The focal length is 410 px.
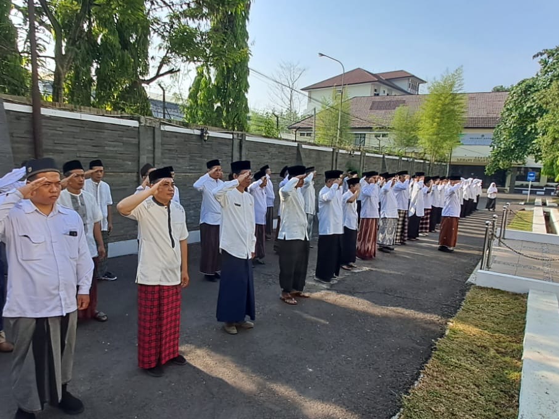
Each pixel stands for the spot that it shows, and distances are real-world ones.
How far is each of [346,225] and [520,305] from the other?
277cm

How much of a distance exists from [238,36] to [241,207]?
12.3 m

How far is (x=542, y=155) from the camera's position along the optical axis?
23.6 meters

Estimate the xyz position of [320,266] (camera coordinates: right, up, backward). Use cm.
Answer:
(64, -95, -687)

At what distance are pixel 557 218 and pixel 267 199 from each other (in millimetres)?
13383

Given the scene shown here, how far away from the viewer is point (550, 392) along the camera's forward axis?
3.55m

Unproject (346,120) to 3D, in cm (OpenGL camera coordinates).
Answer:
(459, 633, -2981)

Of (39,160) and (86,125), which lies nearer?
(39,160)

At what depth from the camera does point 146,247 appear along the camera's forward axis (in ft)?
11.5

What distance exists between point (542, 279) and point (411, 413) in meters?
5.44

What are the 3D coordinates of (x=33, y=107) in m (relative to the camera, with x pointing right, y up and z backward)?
(-3.80, 1.57, -5.91)

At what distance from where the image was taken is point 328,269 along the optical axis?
6.87 m

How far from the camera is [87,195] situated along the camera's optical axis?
4.72 metres

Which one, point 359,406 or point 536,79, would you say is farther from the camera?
point 536,79

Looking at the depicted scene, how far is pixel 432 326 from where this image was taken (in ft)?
17.4

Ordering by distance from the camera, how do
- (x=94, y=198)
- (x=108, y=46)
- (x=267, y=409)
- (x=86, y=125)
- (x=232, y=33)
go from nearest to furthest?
(x=267, y=409) < (x=94, y=198) < (x=86, y=125) < (x=108, y=46) < (x=232, y=33)

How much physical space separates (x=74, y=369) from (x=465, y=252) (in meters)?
9.64

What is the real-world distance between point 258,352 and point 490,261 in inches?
229

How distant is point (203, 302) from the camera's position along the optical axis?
557cm

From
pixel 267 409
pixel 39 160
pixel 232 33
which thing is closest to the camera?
pixel 39 160

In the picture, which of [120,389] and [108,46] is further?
[108,46]

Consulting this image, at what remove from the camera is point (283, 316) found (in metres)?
5.23

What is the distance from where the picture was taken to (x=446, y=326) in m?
5.33
